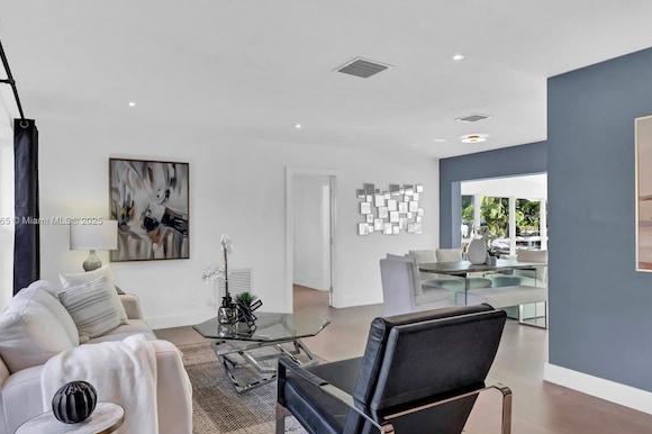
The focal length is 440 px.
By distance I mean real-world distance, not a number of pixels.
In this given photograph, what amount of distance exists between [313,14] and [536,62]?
1.84 metres

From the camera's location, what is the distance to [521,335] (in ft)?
16.8

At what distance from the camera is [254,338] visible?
128 inches

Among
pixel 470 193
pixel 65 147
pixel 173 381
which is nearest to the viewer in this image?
pixel 173 381

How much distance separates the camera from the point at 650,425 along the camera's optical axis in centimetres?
286

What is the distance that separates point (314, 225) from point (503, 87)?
5.78 metres

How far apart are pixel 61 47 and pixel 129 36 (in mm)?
549

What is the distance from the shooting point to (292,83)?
12.2 feet

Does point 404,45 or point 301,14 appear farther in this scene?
point 404,45

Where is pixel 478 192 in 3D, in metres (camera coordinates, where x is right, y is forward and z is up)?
(3.27, 9.44, 0.52)

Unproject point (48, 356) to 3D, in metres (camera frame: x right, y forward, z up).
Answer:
(-1.33, 2.07, -0.67)

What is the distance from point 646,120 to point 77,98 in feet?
15.3

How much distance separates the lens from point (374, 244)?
24.0ft

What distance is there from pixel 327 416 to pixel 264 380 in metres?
1.71

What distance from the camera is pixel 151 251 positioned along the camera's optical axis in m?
5.31

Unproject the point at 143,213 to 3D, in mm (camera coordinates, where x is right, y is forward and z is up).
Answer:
(-2220, 5262, 46)

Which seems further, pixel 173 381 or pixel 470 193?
pixel 470 193

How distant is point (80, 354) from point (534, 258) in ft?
17.7

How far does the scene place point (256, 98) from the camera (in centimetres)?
413

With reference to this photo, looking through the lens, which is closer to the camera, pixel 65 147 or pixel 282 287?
pixel 65 147

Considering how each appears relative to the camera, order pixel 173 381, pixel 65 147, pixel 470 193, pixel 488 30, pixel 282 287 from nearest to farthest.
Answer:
1. pixel 173 381
2. pixel 488 30
3. pixel 65 147
4. pixel 282 287
5. pixel 470 193

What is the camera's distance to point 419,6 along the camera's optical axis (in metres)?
2.41

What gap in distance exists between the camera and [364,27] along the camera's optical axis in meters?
2.67
